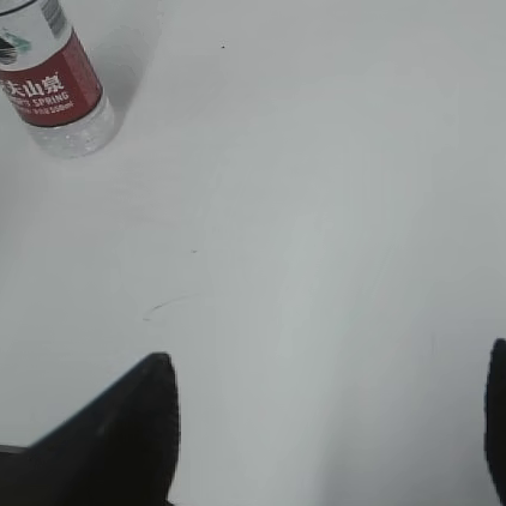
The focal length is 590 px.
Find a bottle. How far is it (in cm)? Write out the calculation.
Location: (41, 78)
Edges: (1, 89), (80, 41)
Span in the image = √((80 − 1)² + (89 − 41)²) = 92 px
Real span ≈ 6.3 cm
Depth = focal length × real span / span in the image = 590 × 6.3 / 92 = 40.4 cm
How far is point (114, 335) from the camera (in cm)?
37.4
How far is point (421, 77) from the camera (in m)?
0.49
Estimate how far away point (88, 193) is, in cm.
44.3
